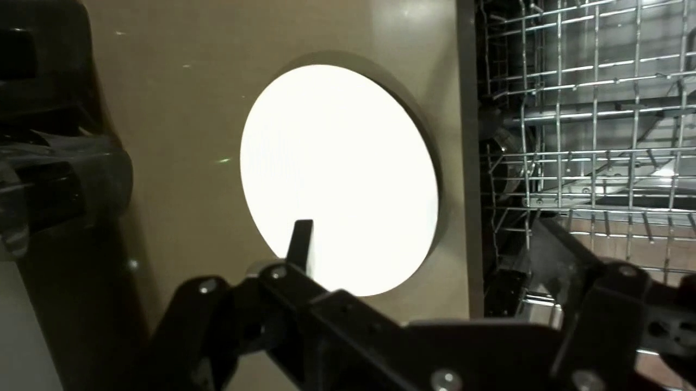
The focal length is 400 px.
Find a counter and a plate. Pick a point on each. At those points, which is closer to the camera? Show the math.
Counter: at (173, 82), depth ≈ 43.9 cm
Plate: at (342, 163), depth ≈ 33.2 cm
Compare the depths: 33.2 < 43.9
Answer: plate
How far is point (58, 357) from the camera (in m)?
0.618
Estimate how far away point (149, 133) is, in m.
0.493
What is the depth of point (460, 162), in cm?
29.0
